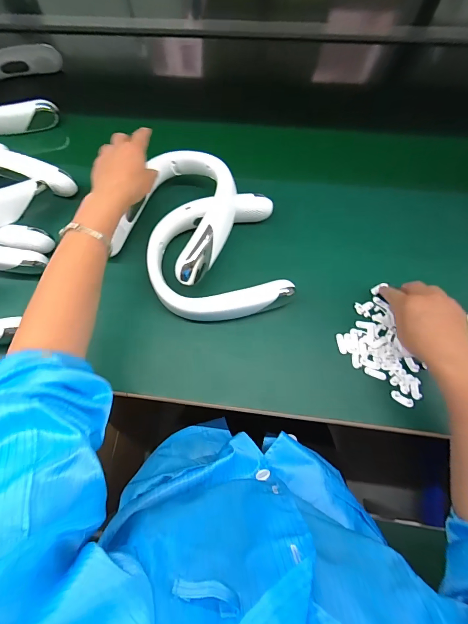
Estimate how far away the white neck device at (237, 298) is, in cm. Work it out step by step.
Endpoints: (167, 214), (266, 310)
True size ≈ 20.8 cm
Apparent size = √((266 - 167)² + (310 - 214)²) = 138 px
Focal length ≈ 330 px
Distance = focal length · true size / apparent size = 330 · 20.8 / 138 = 49.7 cm
